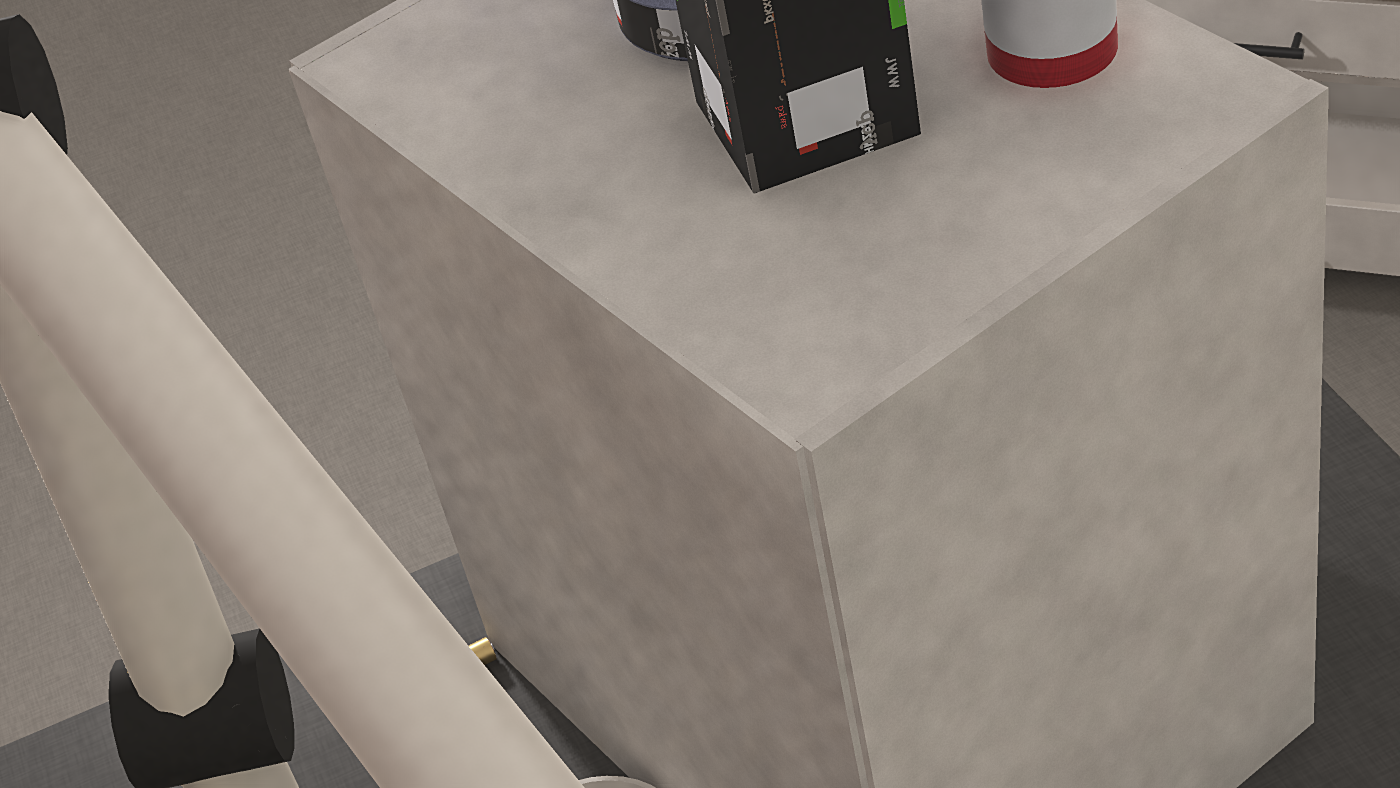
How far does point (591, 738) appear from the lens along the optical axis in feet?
4.236

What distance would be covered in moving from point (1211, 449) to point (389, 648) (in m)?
0.436

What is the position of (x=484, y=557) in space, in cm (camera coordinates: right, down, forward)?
(-11.7, 8.9, 126.5)

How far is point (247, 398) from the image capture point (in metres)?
0.801

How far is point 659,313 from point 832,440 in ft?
0.337

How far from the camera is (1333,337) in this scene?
2570 millimetres

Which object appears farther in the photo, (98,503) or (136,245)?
(98,503)

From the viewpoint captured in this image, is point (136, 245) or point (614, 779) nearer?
point (136, 245)

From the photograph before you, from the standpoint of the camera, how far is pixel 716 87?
0.949 metres

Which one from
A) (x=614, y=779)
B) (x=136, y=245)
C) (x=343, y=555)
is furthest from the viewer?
(x=614, y=779)

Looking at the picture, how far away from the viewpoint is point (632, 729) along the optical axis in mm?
1215

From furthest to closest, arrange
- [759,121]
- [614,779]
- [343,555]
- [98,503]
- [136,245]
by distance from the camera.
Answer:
[614,779]
[98,503]
[759,121]
[136,245]
[343,555]

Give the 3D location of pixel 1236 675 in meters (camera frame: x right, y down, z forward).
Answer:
(0.262, 0.138, 1.141)

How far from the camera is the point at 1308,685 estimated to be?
1198 millimetres

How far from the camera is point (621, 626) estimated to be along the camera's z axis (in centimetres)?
113.2

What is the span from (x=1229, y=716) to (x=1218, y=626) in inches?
2.95

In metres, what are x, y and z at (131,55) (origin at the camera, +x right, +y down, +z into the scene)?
(-0.825, -0.491, 3.388)

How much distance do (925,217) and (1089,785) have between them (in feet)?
1.056

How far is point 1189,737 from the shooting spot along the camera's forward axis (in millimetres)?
1141

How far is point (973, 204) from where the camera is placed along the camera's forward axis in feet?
3.040

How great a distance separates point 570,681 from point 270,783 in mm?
195

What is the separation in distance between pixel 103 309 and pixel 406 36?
0.300m
